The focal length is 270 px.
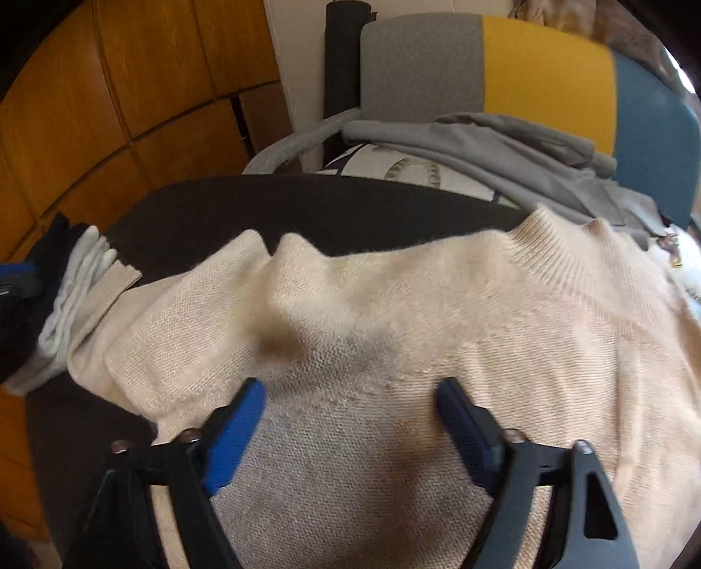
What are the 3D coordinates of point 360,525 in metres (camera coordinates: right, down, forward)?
(0.004, 0.087, 0.080)

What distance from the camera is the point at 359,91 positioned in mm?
631

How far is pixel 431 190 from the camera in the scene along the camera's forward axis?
242 mm

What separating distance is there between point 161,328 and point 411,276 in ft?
0.484

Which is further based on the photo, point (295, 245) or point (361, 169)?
point (361, 169)

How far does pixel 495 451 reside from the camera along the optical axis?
0.206ft

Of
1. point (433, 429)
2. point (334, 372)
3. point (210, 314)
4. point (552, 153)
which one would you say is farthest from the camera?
point (552, 153)

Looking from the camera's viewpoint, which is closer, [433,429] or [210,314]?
[433,429]

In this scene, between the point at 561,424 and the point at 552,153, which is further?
the point at 552,153

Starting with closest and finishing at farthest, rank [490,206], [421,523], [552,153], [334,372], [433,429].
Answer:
[421,523], [433,429], [334,372], [490,206], [552,153]

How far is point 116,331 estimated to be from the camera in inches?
7.20

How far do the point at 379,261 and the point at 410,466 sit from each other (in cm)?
11.8

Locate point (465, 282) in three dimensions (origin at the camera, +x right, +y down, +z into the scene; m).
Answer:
(0.064, -0.013, 0.139)

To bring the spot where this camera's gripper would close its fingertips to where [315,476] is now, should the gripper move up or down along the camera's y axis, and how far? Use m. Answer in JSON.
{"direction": "down", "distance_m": 0.035}

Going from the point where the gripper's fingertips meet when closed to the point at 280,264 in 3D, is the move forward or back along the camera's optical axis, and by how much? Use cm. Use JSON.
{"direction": "forward", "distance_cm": 4.0}

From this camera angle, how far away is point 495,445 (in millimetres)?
65

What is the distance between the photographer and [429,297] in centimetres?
13.8

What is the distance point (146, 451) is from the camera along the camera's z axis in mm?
60

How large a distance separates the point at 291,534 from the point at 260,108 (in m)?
1.243

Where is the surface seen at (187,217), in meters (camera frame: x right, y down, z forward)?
(-0.216, -0.118, 0.300)

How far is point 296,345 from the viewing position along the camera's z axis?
136 mm

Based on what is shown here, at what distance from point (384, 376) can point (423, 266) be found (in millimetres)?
69

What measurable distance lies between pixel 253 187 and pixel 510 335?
33.3 centimetres

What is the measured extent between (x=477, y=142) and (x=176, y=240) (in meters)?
0.549

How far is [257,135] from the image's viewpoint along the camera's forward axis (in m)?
0.886

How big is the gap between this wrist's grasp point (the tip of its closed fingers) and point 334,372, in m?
0.010

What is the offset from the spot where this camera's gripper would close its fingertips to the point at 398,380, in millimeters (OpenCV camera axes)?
(21, -3, -11)
